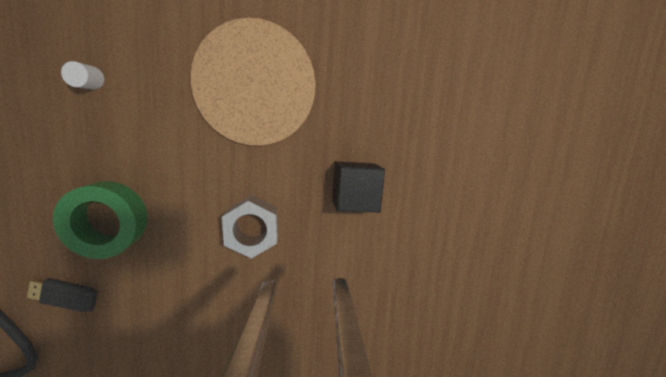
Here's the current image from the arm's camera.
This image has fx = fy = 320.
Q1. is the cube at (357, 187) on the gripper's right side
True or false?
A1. true

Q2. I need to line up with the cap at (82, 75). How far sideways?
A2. left: 14.2 cm

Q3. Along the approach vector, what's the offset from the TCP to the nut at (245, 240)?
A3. roughly 9.3 cm

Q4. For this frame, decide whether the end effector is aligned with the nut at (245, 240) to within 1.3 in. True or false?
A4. false

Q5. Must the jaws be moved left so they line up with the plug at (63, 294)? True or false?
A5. true

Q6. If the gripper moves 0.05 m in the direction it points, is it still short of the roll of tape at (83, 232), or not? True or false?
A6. true

